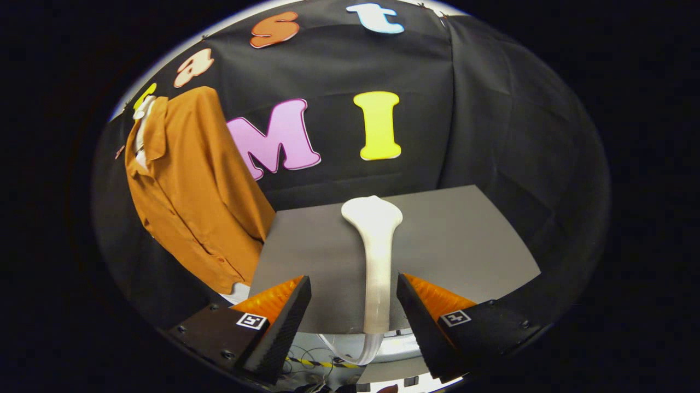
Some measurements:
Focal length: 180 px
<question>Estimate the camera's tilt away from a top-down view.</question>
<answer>approx. 50°</answer>
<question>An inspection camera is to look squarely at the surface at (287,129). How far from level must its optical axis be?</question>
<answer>approx. 4°</answer>
